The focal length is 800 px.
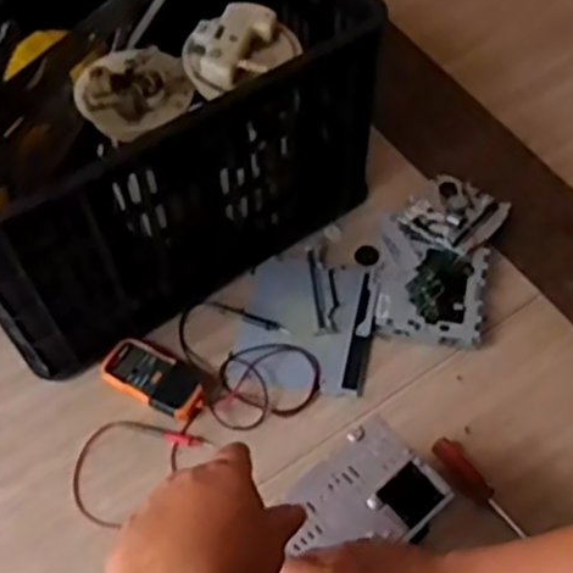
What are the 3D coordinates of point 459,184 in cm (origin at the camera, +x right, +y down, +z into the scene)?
(23.4, -13.6, 109.1)

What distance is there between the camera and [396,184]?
1.093 metres

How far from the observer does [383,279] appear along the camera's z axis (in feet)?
3.220

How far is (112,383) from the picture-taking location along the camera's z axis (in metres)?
0.929

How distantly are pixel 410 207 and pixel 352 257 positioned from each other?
100mm

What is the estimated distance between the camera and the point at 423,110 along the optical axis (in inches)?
44.46

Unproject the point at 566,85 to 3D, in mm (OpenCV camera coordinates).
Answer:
(460, -326, 1332)

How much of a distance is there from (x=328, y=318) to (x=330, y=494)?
1.133 feet

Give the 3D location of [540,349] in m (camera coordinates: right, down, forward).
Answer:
(0.306, 0.075, 0.941)

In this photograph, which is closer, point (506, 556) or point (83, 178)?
point (506, 556)

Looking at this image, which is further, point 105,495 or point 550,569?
point 105,495

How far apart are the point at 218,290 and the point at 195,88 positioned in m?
0.250

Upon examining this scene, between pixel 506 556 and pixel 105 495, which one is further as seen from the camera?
pixel 105 495

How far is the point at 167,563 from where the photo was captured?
1.087 ft

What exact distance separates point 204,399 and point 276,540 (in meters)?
0.527

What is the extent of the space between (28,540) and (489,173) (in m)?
0.740

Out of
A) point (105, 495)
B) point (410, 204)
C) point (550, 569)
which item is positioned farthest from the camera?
point (410, 204)

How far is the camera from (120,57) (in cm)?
89.8

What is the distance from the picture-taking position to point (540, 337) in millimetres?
955

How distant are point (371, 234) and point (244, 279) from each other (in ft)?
0.563

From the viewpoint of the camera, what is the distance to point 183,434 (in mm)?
903

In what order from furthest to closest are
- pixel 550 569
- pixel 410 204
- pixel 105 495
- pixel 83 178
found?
pixel 410 204, pixel 105 495, pixel 83 178, pixel 550 569

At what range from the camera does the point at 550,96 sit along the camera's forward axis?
1336 millimetres
